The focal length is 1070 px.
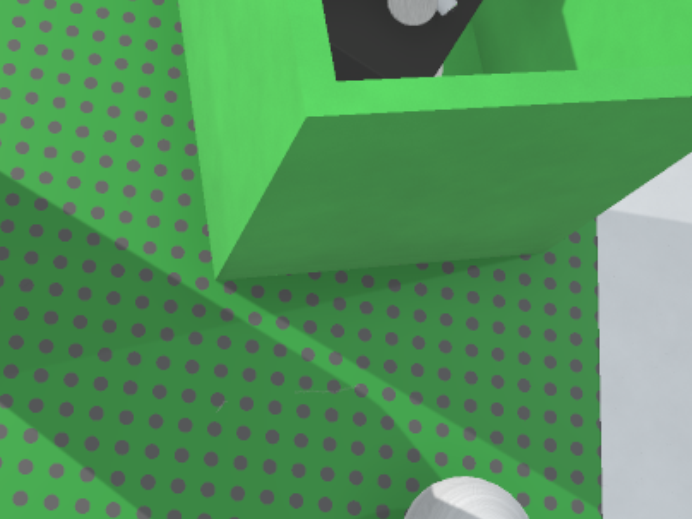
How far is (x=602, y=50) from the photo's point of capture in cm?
54.8

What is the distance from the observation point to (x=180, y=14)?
63.5 cm

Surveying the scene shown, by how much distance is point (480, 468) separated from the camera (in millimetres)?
604

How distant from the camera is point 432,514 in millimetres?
535

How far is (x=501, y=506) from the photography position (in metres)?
0.537

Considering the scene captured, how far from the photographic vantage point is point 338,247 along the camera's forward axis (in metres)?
0.570

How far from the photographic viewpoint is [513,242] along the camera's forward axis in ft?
2.032

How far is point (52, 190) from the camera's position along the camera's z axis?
1.917 ft
